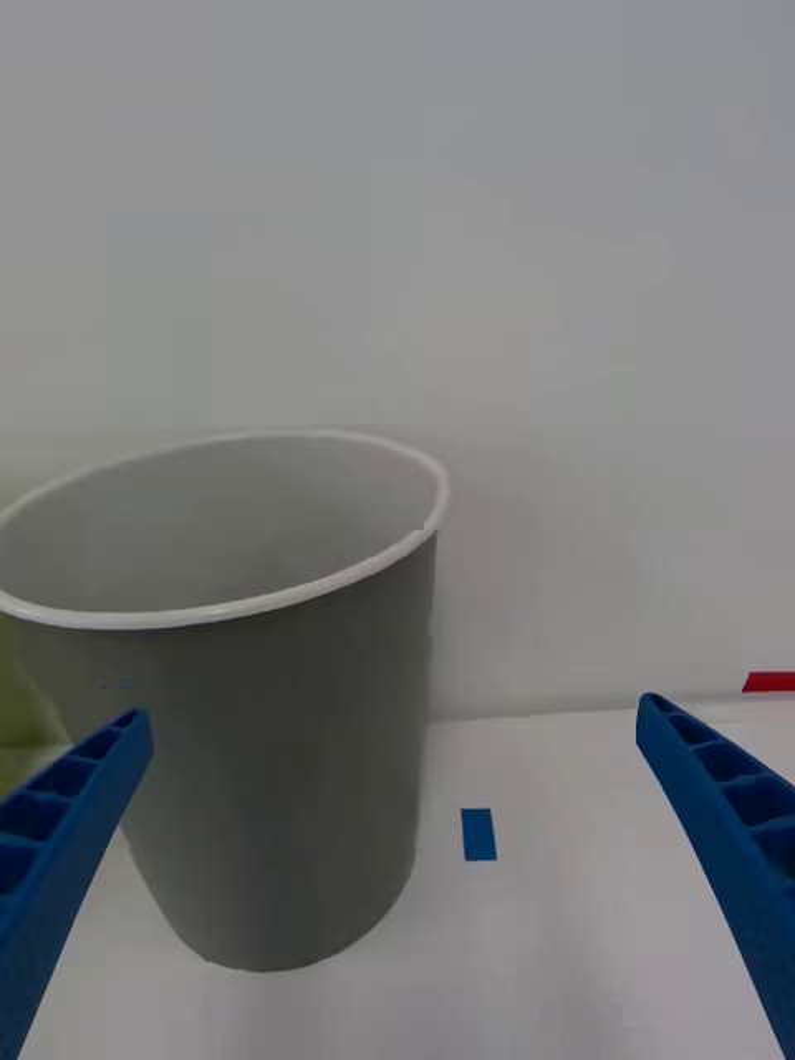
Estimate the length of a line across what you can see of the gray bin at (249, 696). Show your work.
Actual span ≈ 28.1 cm
Edge pixels: (225, 438), (225, 966)
Span in the image = 966 - 438 = 528 px
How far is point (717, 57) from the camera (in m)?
0.316
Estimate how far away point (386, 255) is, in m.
0.350
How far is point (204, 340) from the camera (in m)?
0.365
